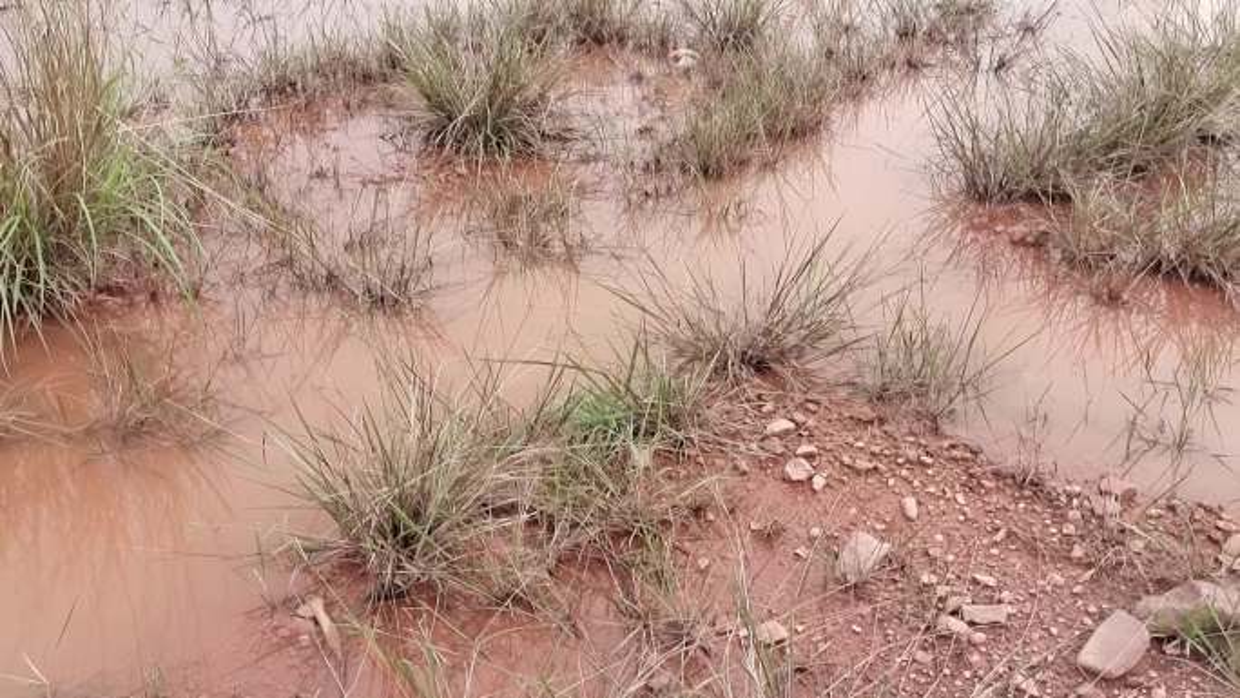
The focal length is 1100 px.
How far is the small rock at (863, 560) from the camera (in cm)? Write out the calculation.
Endpoints: (876, 536), (842, 580)
Actual size ≈ 12.1 cm
Size in pixels = sqrt((876 - 842)^2 + (580 - 536)^2) = 56 px
Distance = focal length * actual size / size in pixels = 1100 * 12.1 / 56 = 237.7 cm
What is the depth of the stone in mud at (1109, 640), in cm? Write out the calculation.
Endpoints: (1136, 617), (1095, 675)
Actual size ≈ 13.9 cm
Size in pixels = sqrt((1136 - 1095)^2 + (675 - 617)^2) = 71 px
Distance = focal length * actual size / size in pixels = 1100 * 13.9 / 71 = 215.4 cm
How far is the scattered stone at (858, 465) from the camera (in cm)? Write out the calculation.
Endpoints: (839, 462), (878, 467)
Actual size ≈ 9.4 cm
Size in pixels = sqrt((878 - 839)^2 + (467 - 462)^2) = 39 px
Distance = focal length * actual size / size in pixels = 1100 * 9.4 / 39 = 265.1 cm
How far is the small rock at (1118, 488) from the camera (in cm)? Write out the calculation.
Endpoints: (1099, 480), (1136, 496)
Actual size ≈ 9.6 cm
Size in pixels = sqrt((1136 - 1099)^2 + (496 - 480)^2) = 40 px
Distance = focal length * actual size / size in pixels = 1100 * 9.6 / 40 = 264.0 cm
